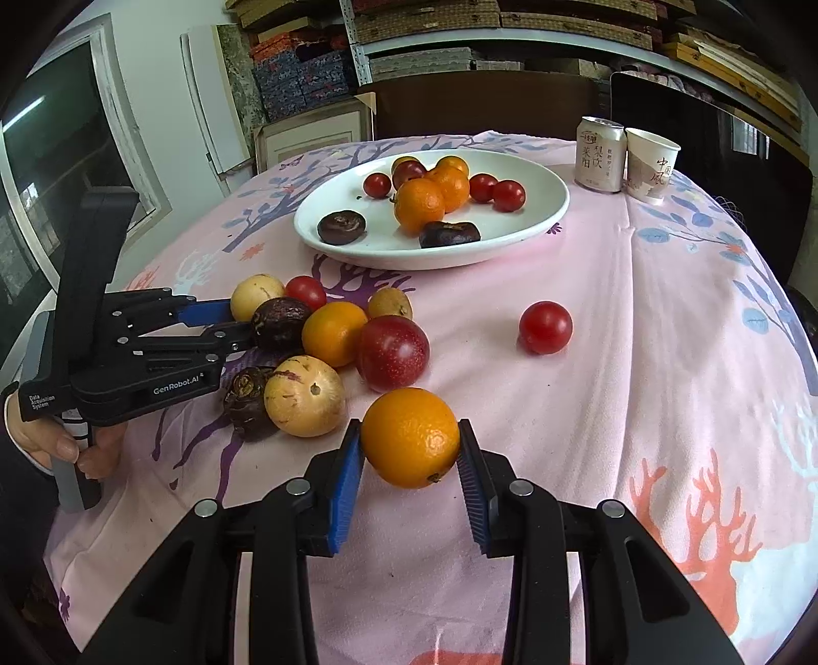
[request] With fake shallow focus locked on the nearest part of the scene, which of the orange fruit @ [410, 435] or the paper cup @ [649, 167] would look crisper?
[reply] The orange fruit.
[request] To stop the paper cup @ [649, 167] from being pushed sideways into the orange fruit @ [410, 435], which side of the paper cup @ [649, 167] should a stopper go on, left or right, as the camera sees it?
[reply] Left.
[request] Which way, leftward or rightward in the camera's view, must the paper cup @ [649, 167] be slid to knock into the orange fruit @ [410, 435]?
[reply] Leftward.
